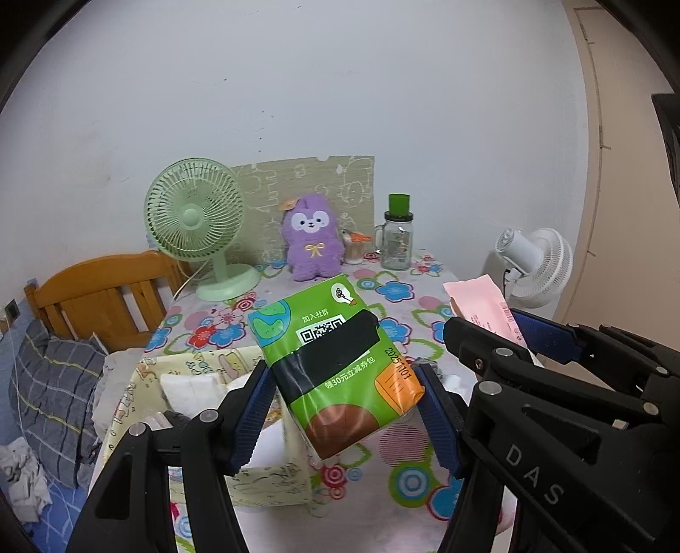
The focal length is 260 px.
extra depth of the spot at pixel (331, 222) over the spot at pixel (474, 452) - 571mm
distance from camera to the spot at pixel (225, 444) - 66mm
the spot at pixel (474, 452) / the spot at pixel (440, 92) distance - 842mm
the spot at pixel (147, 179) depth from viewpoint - 522mm
